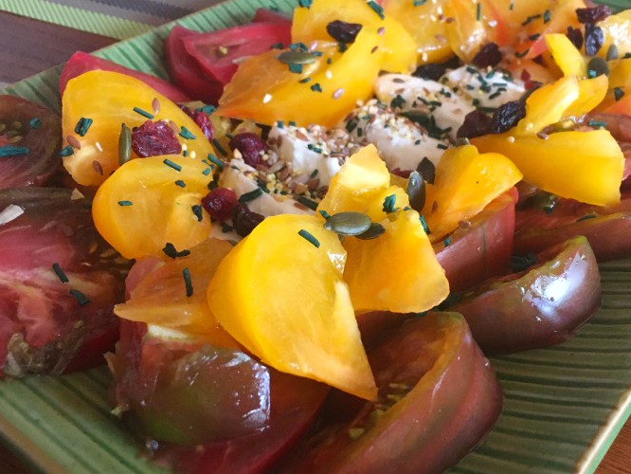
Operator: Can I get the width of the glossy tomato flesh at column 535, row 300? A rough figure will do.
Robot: 1 inch
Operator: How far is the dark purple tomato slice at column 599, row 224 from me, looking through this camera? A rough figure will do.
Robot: 12 inches
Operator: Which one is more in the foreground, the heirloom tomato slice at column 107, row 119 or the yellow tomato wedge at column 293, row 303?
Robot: the yellow tomato wedge
